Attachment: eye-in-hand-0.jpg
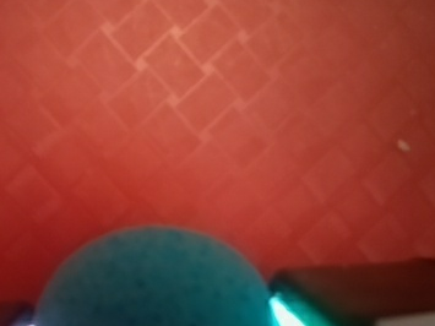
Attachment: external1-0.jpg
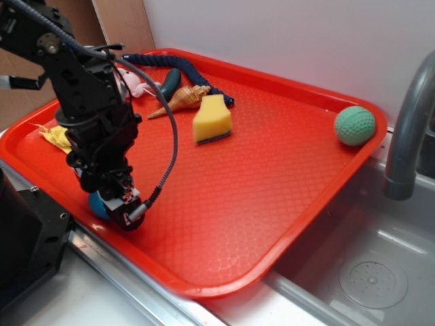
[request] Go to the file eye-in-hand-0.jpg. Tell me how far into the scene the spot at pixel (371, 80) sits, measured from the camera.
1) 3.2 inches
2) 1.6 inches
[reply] 1
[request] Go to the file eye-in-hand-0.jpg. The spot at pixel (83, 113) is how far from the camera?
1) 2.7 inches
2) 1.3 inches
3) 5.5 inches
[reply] 1
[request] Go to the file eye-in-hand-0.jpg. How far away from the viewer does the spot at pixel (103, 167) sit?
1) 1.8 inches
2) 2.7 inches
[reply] 2
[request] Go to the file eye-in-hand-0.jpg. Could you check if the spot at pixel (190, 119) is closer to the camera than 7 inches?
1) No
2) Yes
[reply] 2
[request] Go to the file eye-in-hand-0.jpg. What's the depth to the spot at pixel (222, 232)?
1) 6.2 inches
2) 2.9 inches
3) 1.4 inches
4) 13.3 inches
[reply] 2
